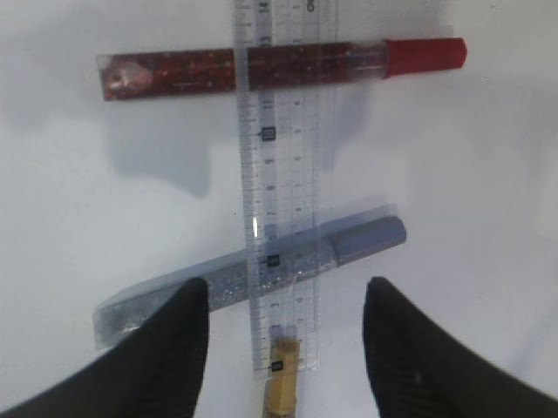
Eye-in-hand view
- the red glitter glue tube located at (152, 74) side-to-side offset: 1.7 in left
- tool tip to the red glitter glue tube located at (152, 74) along axis: 1.6 in
- Aim at the red glitter glue tube located at (152, 74) image vertical direction: up
